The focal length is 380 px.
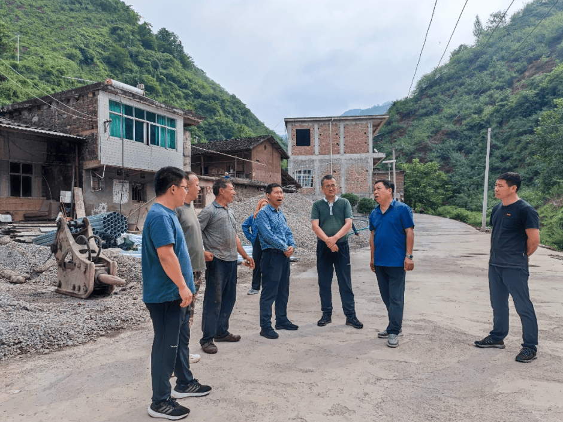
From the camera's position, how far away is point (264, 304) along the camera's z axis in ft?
14.6

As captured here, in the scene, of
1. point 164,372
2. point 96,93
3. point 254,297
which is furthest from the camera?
point 96,93

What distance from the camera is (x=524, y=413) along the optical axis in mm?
2557

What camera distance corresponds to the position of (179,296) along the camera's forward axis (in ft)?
8.45

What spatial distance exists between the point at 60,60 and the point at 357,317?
41764 millimetres

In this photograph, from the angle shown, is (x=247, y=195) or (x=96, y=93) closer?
(x=96, y=93)

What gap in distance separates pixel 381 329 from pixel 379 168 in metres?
50.2

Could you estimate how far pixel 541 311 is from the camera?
5.31 m

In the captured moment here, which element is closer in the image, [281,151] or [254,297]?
[254,297]

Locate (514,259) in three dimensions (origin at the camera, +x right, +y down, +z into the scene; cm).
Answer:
(231, 48, 372)

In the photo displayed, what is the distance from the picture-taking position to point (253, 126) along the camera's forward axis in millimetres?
56206

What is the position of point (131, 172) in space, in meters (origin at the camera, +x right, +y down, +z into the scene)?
(-6.67, -1.72, 16.94)

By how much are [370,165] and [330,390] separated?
28362 millimetres

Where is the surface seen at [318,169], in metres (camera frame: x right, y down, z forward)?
(3.09, -3.40, 31.38)

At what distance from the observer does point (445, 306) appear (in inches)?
223

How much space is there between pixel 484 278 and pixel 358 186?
22.9m

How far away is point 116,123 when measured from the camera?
15880 millimetres

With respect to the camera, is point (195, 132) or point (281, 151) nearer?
point (281, 151)

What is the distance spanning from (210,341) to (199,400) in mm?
1095

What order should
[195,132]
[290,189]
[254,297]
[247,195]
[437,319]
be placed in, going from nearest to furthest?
[437,319]
[254,297]
[247,195]
[290,189]
[195,132]

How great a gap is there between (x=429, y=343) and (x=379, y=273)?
901 mm

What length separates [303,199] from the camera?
75.1 ft

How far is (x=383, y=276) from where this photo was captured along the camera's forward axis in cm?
434
